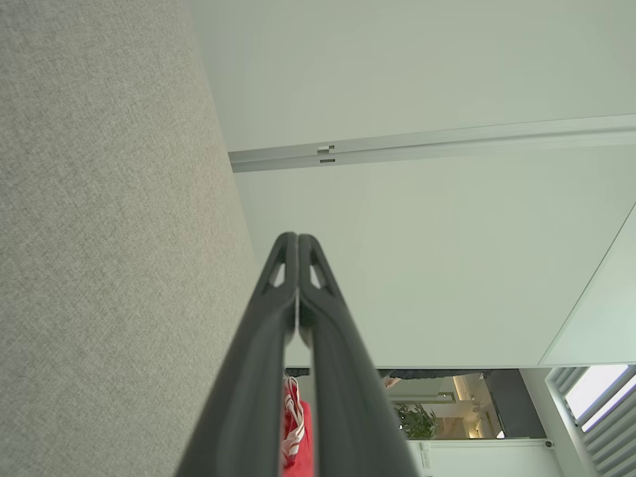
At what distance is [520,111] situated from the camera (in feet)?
2.328

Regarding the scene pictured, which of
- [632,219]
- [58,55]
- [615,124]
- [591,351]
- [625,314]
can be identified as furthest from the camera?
[591,351]

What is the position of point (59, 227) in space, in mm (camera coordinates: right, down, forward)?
(-126, -5, 150)

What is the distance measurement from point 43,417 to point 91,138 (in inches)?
5.62

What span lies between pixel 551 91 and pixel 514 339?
32.44 inches

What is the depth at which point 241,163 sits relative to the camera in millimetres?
754

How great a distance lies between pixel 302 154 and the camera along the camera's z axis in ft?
2.467

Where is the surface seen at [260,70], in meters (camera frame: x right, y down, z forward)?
(-0.109, -0.320, 0.618)

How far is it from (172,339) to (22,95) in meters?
0.185

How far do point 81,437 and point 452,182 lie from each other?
810mm

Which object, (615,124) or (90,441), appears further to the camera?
(615,124)

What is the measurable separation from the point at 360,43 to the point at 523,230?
61.7 centimetres

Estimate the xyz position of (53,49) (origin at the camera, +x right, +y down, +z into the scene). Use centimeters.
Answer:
(-13.0, -9.4, 14.6)

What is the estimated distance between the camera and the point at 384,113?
69.6cm

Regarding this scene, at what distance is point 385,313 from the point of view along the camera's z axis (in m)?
1.100

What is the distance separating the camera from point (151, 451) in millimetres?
220

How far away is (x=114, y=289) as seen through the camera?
188mm

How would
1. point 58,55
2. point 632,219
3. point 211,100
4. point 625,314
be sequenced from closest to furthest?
point 58,55
point 211,100
point 632,219
point 625,314

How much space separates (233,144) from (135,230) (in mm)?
554

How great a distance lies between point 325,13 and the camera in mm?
565

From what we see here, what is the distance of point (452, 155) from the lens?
765 mm

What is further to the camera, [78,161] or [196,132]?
[196,132]
